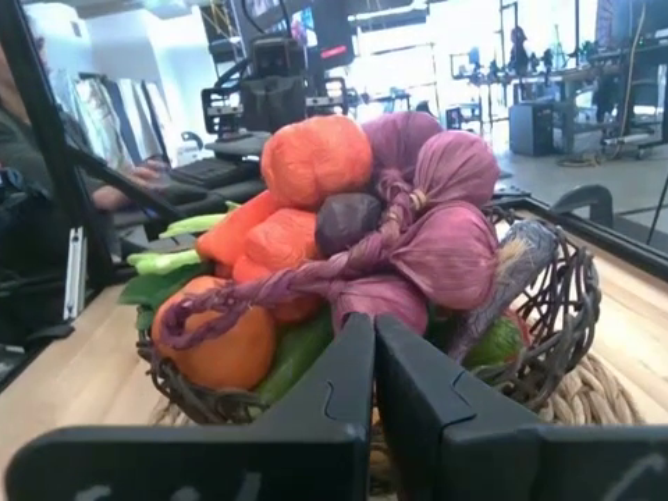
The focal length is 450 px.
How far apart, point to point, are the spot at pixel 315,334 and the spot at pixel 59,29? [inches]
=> Around 205.9in.
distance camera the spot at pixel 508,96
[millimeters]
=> Around 4761mm.
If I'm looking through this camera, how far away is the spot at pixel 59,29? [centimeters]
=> Around 428.4cm.
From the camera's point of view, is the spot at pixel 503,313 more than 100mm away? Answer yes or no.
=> Yes.
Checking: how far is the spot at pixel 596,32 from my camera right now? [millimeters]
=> Around 4201mm.
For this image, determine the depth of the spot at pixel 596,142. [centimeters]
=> Around 446.6cm.
